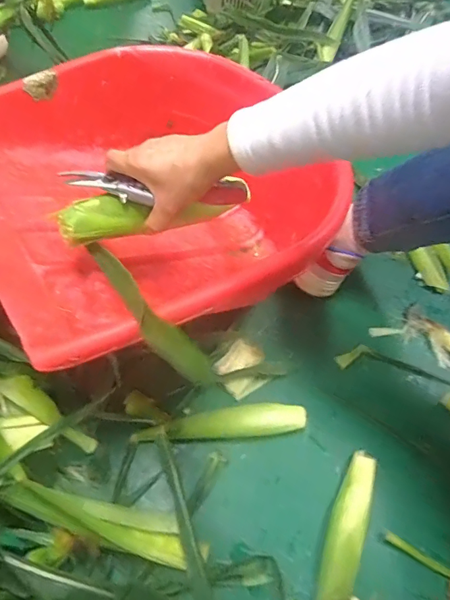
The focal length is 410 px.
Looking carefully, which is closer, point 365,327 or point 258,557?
point 258,557

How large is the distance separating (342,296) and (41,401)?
1.502 ft

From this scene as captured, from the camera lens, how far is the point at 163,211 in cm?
39.5

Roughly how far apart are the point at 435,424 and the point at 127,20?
1297 millimetres

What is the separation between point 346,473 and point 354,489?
1.8cm

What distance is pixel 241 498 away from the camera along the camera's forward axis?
52.2 cm

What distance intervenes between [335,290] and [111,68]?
489 mm

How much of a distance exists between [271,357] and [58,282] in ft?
1.039

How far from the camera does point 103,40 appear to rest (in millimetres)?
1040

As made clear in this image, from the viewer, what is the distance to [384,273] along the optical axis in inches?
27.83

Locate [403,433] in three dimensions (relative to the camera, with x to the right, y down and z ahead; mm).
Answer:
(216, 161, 586)

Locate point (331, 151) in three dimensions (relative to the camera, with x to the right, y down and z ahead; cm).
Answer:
(8.1, -11.9, 32.6)

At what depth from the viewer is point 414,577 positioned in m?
0.512

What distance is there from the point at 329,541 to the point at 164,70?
66.8cm

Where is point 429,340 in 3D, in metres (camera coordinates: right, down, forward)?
(0.283, 0.050, 0.654)

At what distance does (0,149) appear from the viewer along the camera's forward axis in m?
0.530

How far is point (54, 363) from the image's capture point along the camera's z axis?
323 mm

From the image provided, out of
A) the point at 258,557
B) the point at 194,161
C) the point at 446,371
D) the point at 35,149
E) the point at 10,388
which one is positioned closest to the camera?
the point at 194,161

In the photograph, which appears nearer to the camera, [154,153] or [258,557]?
[154,153]

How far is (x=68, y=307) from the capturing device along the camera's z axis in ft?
1.305

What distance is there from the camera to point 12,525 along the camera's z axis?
41.3 cm

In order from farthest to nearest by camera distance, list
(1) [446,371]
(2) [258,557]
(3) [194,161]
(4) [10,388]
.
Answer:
(1) [446,371], (2) [258,557], (4) [10,388], (3) [194,161]
